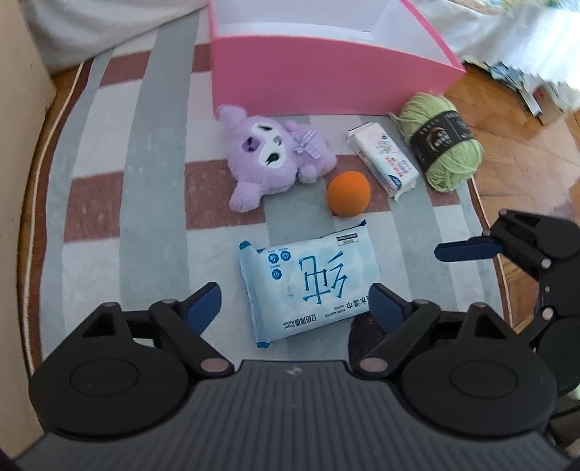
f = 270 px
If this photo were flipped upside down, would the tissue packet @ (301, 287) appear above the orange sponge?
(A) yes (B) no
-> (A) yes
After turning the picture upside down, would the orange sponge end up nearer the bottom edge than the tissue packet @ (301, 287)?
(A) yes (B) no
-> (A) yes
